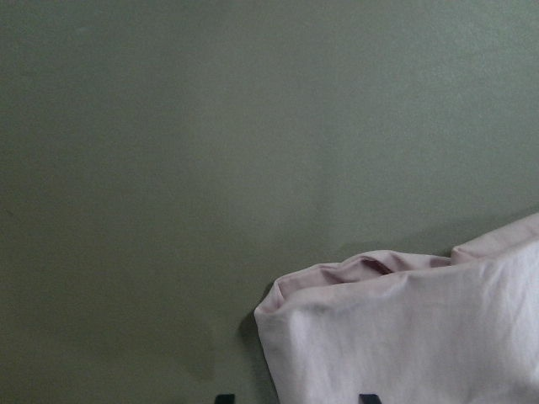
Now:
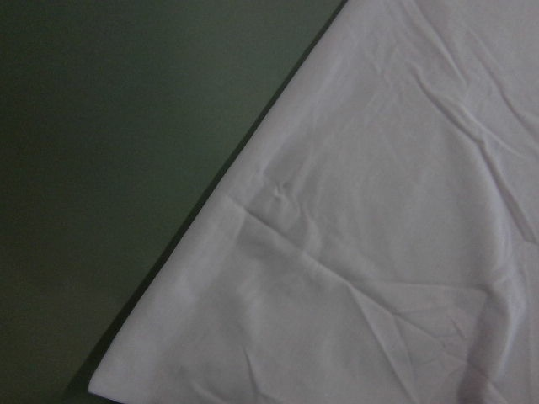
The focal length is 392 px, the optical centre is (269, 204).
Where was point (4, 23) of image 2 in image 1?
out of view
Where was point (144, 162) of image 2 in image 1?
out of view
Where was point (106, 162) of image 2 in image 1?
out of view
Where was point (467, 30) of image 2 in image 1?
out of view
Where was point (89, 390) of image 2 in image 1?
out of view
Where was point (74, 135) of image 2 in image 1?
out of view
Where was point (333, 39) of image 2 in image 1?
out of view
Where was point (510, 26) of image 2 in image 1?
out of view
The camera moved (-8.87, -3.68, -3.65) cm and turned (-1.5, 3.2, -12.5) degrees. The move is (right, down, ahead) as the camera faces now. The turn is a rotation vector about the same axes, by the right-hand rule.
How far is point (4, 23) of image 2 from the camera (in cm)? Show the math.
Match in image 1: out of view, so can't triangulate
Depth by eye: about 19.4 cm
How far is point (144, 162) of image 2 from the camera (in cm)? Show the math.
Match in image 1: out of view, so can't triangulate
Depth by eye: about 20.2 cm
